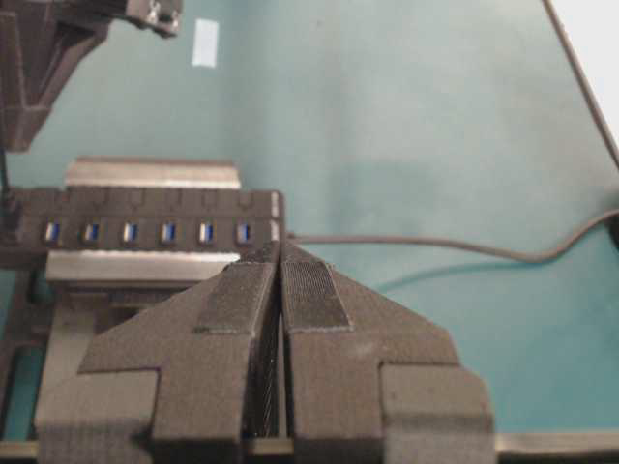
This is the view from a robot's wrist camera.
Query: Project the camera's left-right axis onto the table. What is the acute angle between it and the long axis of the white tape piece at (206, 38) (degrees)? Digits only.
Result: 85
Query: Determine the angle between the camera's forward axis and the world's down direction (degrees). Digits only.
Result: 35
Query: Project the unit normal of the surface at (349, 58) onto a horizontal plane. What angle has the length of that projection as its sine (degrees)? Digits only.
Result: 0
